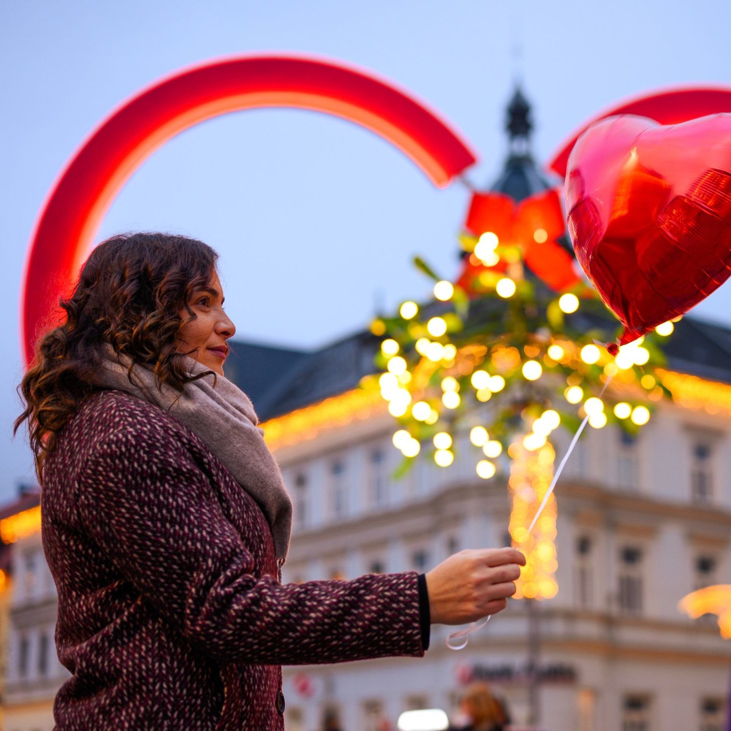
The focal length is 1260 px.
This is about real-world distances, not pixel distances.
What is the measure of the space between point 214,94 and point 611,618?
2510 centimetres

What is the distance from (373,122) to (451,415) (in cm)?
278

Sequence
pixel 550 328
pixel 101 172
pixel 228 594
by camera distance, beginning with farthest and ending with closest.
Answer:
pixel 550 328 > pixel 101 172 > pixel 228 594

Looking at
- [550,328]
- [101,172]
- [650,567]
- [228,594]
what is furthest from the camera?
[650,567]

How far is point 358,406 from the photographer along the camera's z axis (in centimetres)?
3294

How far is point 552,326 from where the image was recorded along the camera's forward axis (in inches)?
266

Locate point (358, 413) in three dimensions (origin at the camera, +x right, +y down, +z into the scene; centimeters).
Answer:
(-17, 125, 3294)

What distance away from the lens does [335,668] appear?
102 ft

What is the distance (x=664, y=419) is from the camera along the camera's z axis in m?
30.7

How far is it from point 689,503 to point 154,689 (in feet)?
99.7

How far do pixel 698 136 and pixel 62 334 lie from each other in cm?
159

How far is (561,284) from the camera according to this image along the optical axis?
6512 millimetres

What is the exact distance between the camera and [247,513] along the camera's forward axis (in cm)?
201

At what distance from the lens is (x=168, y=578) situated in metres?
1.85

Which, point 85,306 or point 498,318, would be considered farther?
point 498,318

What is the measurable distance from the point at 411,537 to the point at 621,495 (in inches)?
202

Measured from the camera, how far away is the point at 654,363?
20.9 feet

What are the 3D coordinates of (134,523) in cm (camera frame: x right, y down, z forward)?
(-34, 23, 186)

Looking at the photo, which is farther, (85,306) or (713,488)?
(713,488)

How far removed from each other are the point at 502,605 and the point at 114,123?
3862mm

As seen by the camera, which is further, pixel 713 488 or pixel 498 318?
pixel 713 488

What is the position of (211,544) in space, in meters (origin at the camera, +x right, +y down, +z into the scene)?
(-0.23, 0.26, 1.86)

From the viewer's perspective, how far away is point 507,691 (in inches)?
1077
